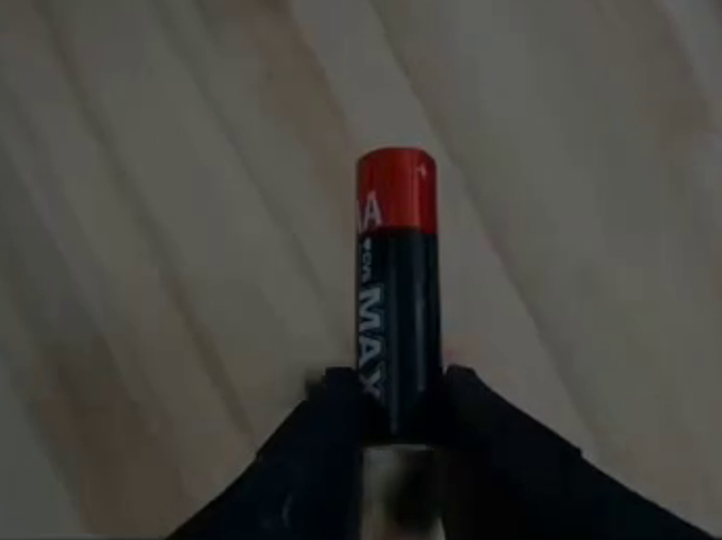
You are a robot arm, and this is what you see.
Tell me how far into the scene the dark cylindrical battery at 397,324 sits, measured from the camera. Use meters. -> 0.102 m
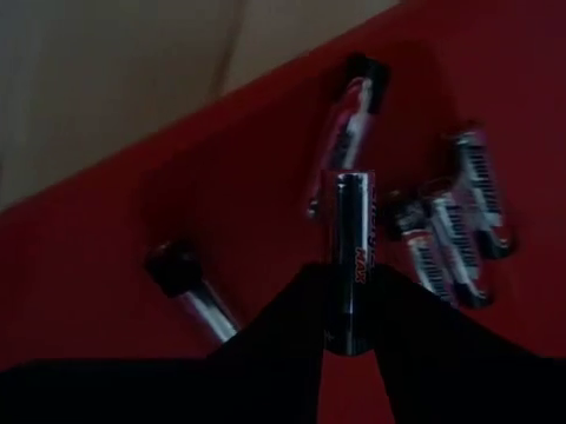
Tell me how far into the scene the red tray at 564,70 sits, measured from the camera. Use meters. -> 0.128 m
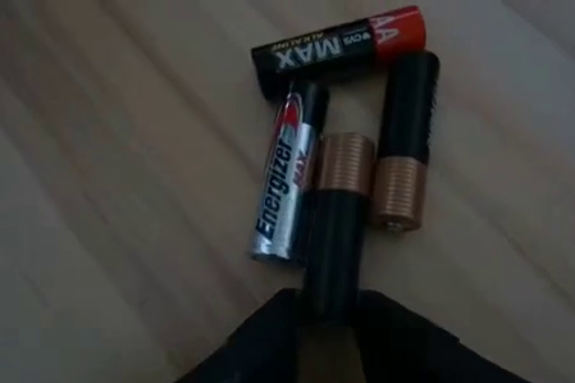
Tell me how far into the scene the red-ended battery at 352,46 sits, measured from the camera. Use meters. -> 0.112 m
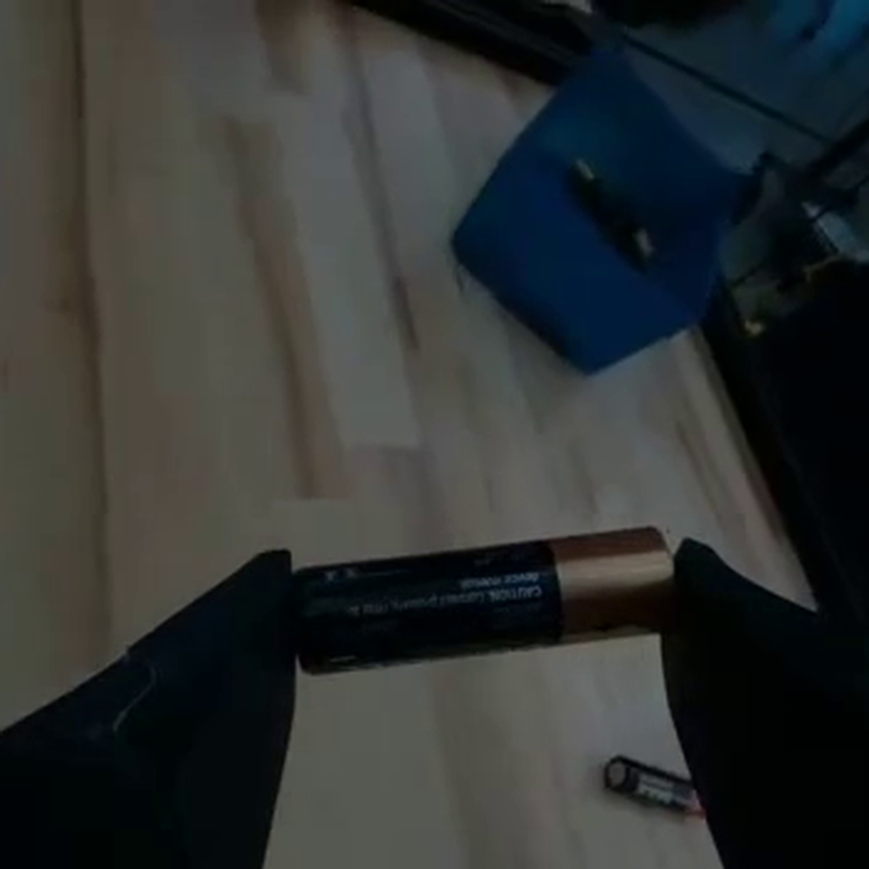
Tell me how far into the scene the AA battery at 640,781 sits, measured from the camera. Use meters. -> 0.313 m
